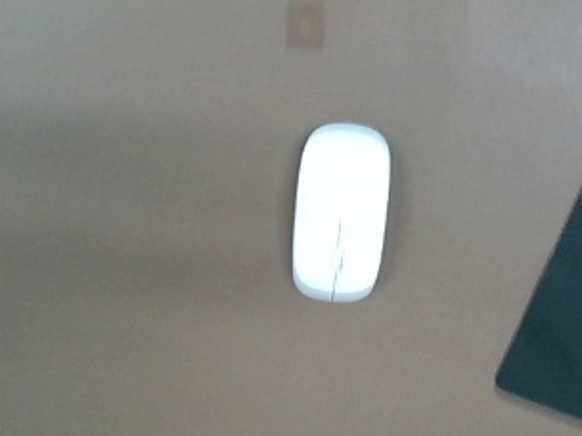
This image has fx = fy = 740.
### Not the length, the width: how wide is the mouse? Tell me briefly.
Maybe 5.8 centimeters.

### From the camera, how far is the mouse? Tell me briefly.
About 47.7 centimeters.

